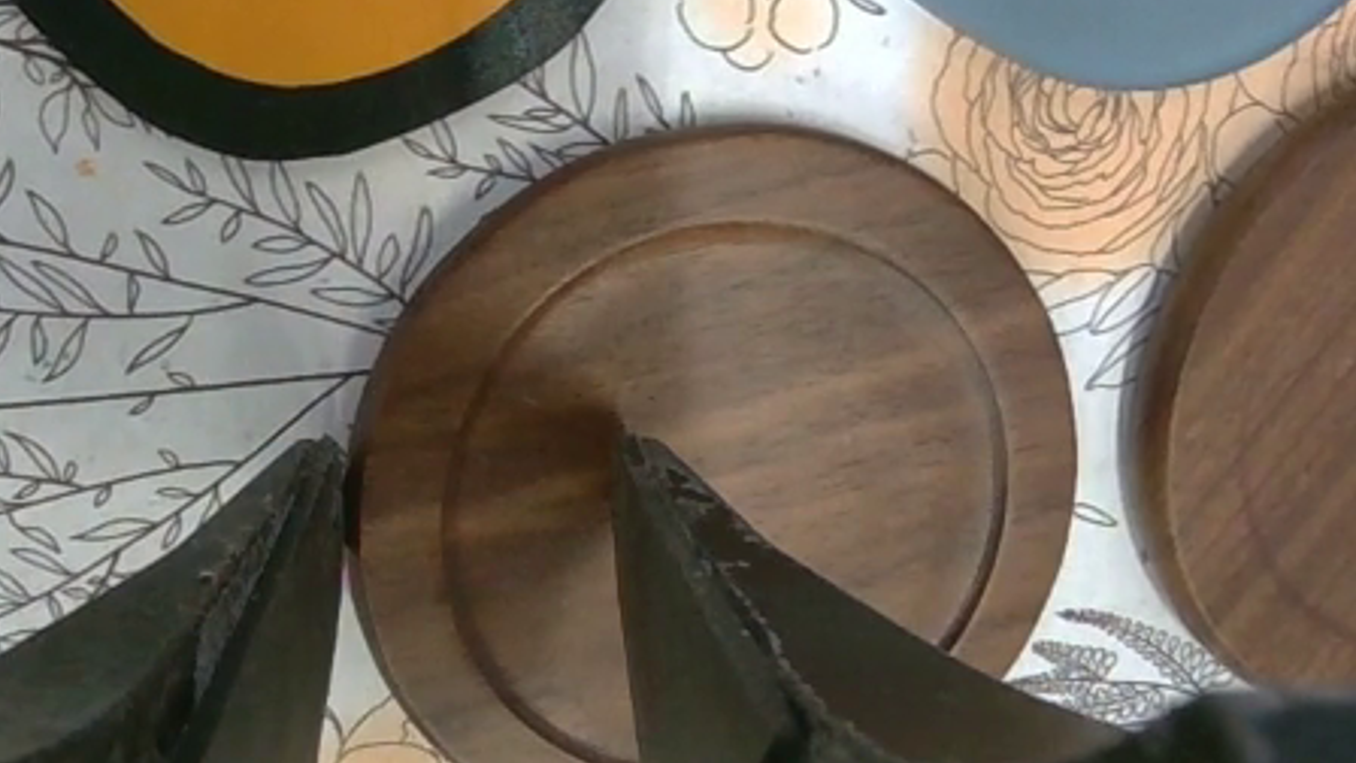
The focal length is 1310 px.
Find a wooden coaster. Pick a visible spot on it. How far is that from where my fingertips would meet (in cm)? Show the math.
Where the fingertips would meet: pixel (478, 473), depth ≈ 14.9 cm
Wooden coaster: pixel (743, 298), depth ≈ 15.2 cm
Forward = object depth - fingertip depth = 15.2 - 14.9 = 0.3 cm
Right of the fingertips ≈ 3.1 cm
Down from the fingertips ≈ -2.0 cm
Straight-line distance = √(forward² + right² + down²) = √(0.3² + 3.1² + (-2.0)²) = 3.7 cm
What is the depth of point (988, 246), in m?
0.15
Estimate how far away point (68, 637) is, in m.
0.09
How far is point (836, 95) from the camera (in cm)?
15.3
